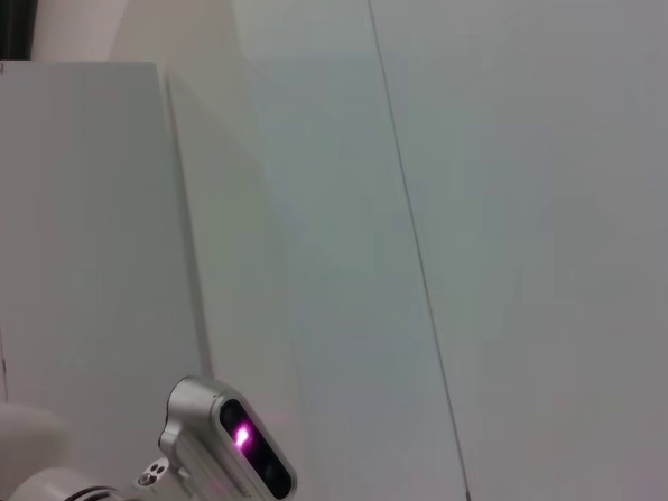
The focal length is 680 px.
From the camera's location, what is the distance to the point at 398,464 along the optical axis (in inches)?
29.36

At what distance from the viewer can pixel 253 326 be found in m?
1.087

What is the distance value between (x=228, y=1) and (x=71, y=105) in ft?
1.398

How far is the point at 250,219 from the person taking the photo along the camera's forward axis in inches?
41.67

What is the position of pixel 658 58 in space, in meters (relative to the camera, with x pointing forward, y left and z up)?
(0.439, -0.210, 0.124)

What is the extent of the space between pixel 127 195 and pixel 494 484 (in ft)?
3.116

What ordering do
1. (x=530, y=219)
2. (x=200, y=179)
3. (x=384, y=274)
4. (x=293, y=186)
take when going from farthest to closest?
(x=200, y=179) > (x=293, y=186) > (x=384, y=274) > (x=530, y=219)

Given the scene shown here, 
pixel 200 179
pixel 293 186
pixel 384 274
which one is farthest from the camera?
pixel 200 179

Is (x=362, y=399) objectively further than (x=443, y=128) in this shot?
Yes

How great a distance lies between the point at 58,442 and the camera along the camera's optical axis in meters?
1.251

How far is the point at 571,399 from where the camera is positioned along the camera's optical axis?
525 millimetres

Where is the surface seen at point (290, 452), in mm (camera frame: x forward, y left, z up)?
(999, 63, -296)

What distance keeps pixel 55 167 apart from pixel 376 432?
2.743 feet

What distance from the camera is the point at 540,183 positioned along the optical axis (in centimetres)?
53.4

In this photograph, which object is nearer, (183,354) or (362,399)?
(362,399)

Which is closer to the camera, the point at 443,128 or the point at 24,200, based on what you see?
the point at 443,128

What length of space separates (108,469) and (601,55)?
1131mm

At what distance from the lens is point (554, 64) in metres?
0.512

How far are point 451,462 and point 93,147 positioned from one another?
37.09 inches

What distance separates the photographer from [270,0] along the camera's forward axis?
897 millimetres

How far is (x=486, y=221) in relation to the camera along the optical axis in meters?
0.591

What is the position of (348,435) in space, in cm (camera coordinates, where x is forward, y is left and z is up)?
(84.3, -1.7, -23.0)

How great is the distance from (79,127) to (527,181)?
99.0 centimetres
